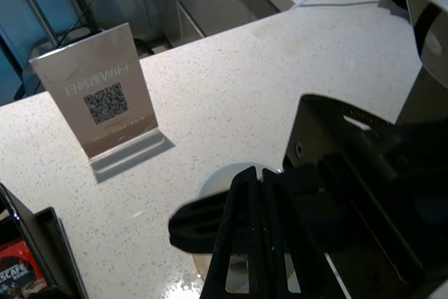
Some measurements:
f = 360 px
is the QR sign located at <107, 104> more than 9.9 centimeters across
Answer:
no
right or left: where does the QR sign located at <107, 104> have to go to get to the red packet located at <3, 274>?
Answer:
left
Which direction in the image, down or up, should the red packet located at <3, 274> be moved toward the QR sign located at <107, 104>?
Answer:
up
